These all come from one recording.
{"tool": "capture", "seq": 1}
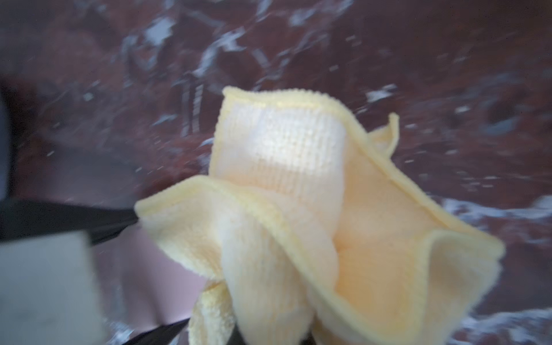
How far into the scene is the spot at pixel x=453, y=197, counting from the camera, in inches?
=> about 5.3 inches
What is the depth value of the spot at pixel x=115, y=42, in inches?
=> about 5.7 inches
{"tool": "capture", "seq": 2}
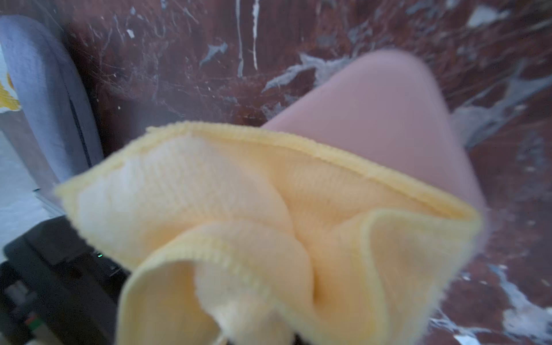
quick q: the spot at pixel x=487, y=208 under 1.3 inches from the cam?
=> no
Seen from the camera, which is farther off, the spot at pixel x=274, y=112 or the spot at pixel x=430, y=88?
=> the spot at pixel x=274, y=112
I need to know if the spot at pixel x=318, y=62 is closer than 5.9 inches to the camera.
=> yes
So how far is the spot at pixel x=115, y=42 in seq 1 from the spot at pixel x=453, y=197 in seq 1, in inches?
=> about 10.4 inches
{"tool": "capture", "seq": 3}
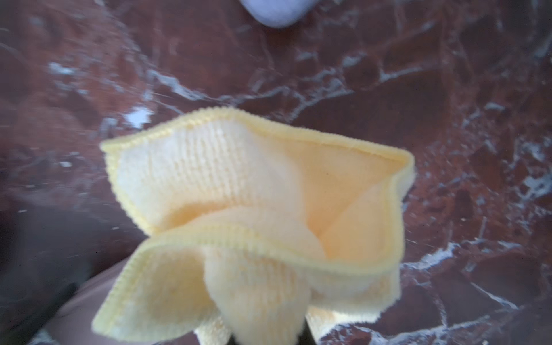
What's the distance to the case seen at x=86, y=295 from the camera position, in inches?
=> about 6.3 inches
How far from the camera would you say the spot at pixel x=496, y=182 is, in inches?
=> about 6.6 inches
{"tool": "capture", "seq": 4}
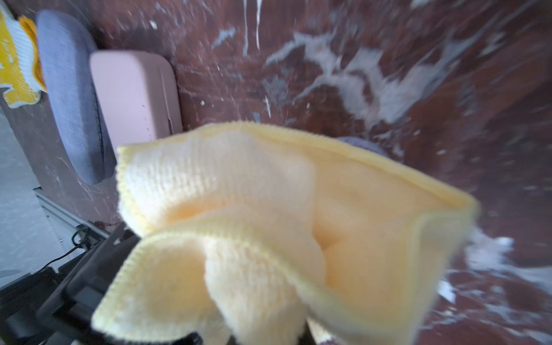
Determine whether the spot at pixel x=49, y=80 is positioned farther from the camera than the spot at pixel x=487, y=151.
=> yes
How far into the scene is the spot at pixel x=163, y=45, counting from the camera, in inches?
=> about 6.0 inches
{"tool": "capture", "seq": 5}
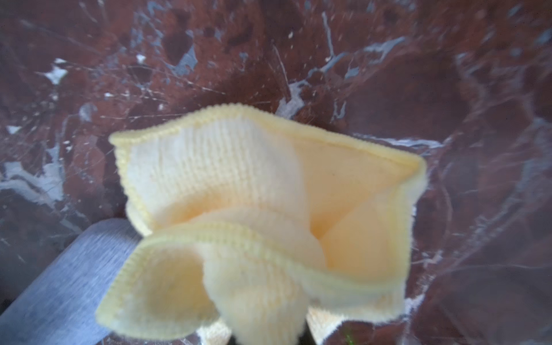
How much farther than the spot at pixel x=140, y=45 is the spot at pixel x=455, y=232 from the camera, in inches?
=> about 1.6 inches
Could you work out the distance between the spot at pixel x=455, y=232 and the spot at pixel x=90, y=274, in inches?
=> about 10.0 inches
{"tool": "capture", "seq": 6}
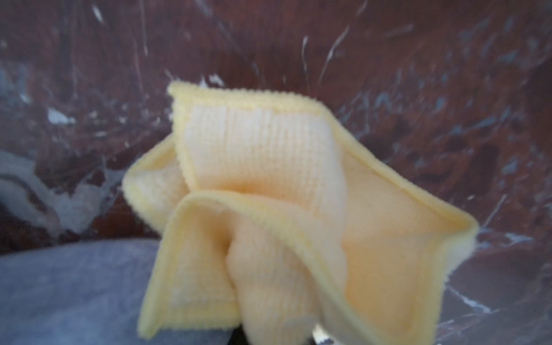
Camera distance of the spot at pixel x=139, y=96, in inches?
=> about 2.7 inches
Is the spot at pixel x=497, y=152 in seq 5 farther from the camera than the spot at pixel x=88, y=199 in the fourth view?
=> no
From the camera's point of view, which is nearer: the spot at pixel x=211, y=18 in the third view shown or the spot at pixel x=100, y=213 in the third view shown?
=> the spot at pixel x=211, y=18 in the third view shown
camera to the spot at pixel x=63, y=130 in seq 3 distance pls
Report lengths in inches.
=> about 6.4 inches
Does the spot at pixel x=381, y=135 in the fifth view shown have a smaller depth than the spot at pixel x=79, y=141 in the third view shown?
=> yes
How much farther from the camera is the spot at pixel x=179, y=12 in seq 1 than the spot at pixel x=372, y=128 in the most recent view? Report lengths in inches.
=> 2.2 inches
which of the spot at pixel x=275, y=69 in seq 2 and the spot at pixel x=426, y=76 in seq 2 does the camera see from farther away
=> the spot at pixel x=275, y=69 in seq 2
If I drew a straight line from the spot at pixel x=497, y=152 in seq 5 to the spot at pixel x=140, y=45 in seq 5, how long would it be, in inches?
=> about 9.0 inches
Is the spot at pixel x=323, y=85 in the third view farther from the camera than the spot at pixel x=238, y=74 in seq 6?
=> yes
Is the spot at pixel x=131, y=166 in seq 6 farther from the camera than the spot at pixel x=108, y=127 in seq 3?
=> no
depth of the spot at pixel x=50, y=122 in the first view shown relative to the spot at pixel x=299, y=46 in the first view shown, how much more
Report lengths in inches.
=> about 1.4 inches
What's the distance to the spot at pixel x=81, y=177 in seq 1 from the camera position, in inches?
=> about 6.7 inches
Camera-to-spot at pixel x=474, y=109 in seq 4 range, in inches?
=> about 3.4 inches
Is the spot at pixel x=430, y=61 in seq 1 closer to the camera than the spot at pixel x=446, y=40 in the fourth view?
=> no
